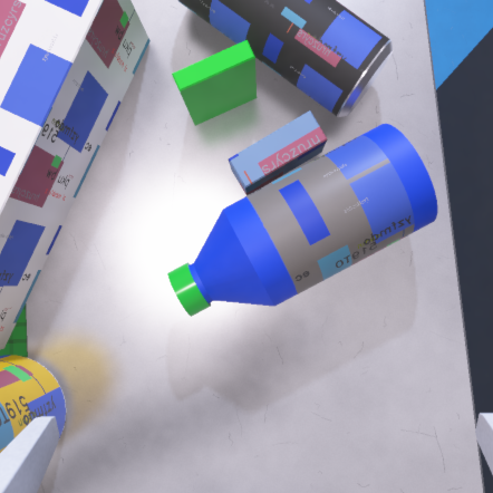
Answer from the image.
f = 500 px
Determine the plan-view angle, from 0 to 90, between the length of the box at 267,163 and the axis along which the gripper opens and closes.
30 deg
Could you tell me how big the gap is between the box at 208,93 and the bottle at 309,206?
6.0 centimeters
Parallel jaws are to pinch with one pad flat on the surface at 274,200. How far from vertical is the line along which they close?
38 deg
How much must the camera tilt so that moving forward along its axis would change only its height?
4 deg
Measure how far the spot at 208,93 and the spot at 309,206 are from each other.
9.3 centimeters
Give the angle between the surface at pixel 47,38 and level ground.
0 deg
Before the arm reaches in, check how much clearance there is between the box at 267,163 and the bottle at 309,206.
0.5 centimeters
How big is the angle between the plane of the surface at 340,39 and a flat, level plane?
1 deg
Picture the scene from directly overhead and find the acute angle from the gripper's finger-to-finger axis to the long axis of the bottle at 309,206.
27 deg
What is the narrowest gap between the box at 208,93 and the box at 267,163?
3.3 centimeters
